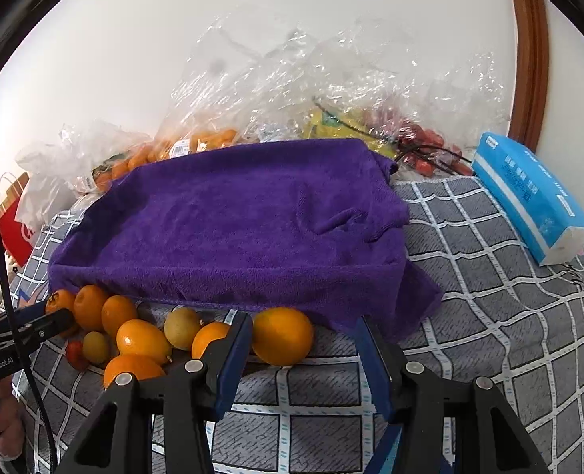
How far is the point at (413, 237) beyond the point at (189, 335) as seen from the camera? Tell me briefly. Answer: Looks like 6 cm.
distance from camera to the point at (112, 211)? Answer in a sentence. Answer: The camera is 25 cm from the point at (112, 211).
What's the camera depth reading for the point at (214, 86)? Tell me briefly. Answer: Maybe 33 cm.
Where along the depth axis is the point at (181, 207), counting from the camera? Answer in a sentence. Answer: I'd say 26 cm.
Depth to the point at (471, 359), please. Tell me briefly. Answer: About 9 cm.
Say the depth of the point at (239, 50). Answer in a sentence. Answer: The point at (239, 50) sits about 29 cm away.
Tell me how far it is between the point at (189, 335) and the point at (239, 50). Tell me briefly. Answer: roughly 38 cm
